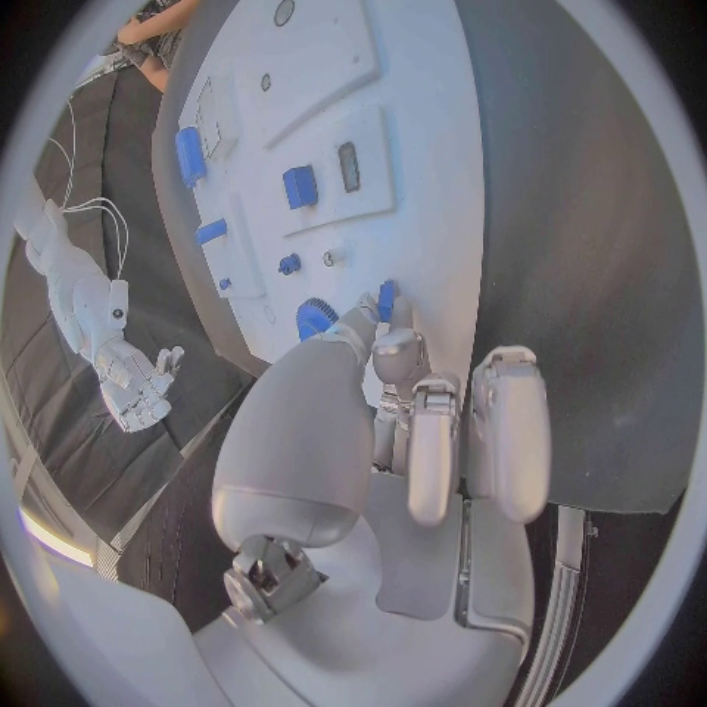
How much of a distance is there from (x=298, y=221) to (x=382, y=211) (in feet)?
0.260

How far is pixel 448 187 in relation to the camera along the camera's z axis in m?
0.090

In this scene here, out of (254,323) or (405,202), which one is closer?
(405,202)

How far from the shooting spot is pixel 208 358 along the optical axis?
1.134 meters

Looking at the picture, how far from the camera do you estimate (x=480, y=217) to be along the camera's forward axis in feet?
0.288

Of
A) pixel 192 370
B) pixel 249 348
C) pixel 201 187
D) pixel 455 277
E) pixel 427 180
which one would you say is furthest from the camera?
pixel 192 370

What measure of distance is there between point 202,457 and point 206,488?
0.233 meters

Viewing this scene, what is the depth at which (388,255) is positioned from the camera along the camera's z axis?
133mm

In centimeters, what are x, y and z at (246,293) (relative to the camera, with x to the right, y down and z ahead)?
(-15.5, -7.0, 25.1)

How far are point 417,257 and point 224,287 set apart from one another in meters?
0.281

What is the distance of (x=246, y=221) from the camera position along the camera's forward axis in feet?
0.631

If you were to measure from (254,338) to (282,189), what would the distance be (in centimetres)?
25.5

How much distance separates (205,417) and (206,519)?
2.422 ft

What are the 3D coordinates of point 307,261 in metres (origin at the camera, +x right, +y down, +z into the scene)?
(-0.048, -0.072, 0.180)

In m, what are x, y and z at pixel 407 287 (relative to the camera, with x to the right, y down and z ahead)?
(0.036, -0.039, 0.138)

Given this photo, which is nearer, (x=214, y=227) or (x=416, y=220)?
(x=416, y=220)

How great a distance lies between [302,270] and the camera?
0.189m

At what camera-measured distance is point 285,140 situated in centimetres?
12.0

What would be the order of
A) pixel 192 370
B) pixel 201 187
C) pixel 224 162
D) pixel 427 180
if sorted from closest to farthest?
1. pixel 427 180
2. pixel 224 162
3. pixel 201 187
4. pixel 192 370

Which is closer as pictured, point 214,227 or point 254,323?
point 214,227

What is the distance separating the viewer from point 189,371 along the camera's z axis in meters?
1.027

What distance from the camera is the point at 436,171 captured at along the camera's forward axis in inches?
3.47

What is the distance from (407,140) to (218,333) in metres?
0.610
